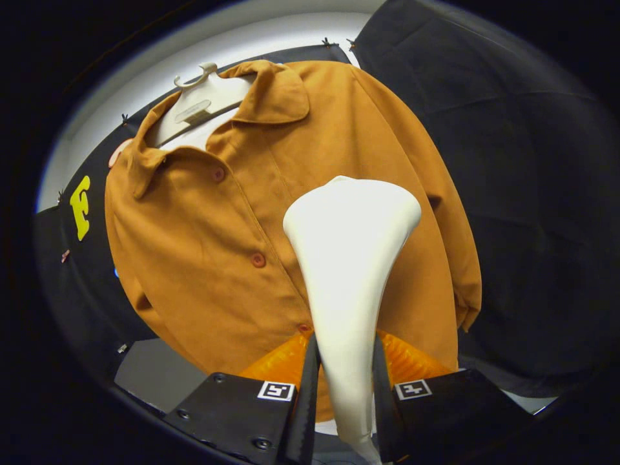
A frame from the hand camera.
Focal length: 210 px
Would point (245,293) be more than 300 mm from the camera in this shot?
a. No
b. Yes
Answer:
a
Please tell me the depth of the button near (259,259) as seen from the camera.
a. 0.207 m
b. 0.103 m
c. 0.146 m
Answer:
a
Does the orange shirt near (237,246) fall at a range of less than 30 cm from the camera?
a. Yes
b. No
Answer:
a
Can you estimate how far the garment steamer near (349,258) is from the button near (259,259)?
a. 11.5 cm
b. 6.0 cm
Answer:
a
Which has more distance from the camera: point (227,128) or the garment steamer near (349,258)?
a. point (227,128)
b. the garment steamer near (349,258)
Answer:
a
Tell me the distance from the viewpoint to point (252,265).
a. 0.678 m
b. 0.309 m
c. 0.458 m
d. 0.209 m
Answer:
d
